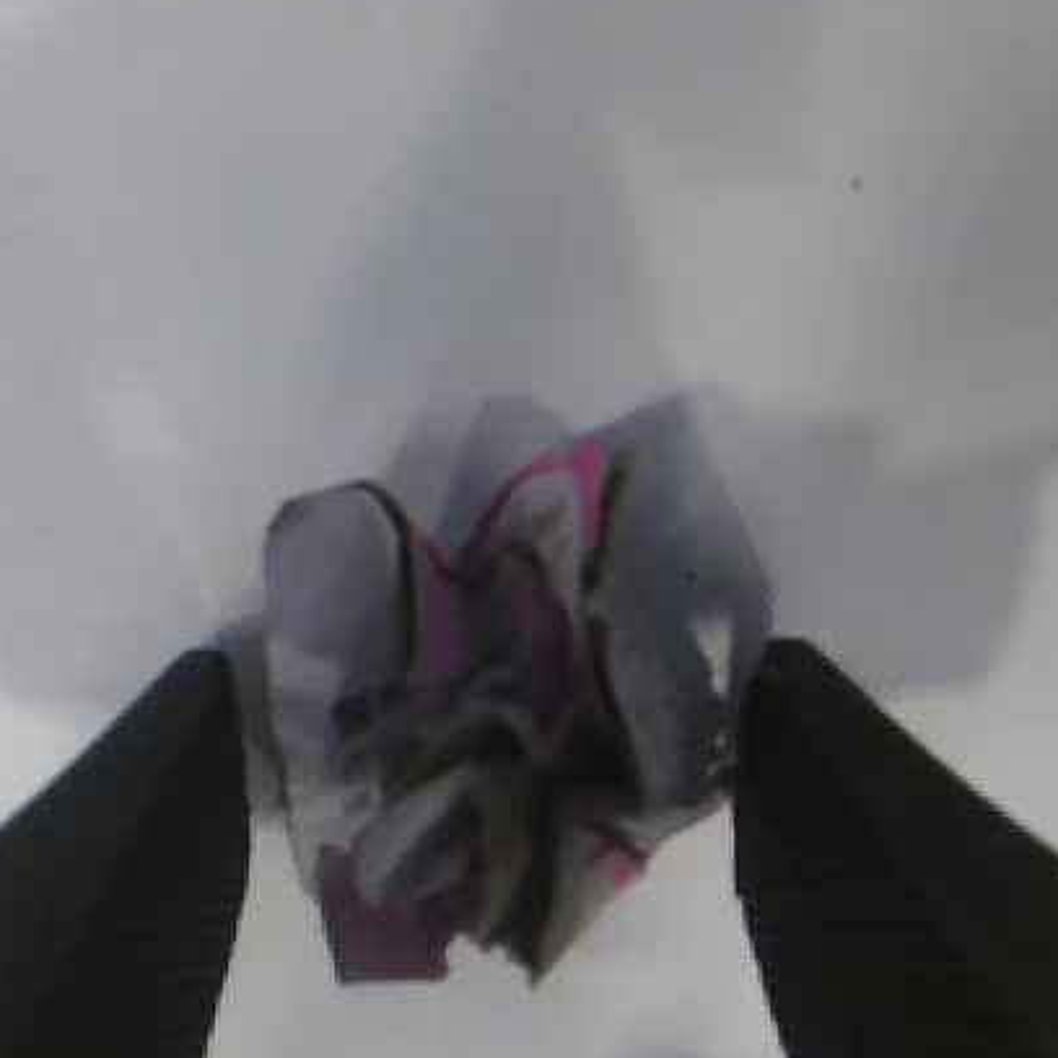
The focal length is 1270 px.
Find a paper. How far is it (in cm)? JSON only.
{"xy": [493, 755], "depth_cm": 9.6}
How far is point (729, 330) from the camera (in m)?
0.112
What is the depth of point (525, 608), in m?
0.104
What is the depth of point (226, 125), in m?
0.107
